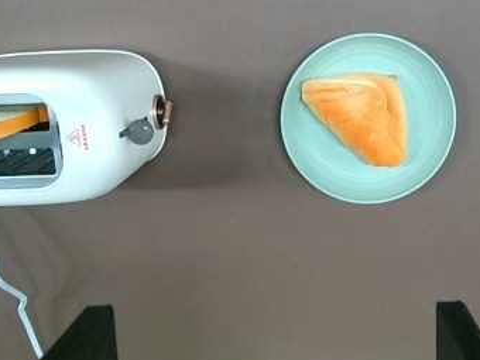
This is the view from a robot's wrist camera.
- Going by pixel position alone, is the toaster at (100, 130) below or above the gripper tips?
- Above.
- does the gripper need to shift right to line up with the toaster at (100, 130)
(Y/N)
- N.
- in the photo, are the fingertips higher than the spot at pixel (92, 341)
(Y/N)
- Y.
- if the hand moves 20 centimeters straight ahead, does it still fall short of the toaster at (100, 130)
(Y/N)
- Y.
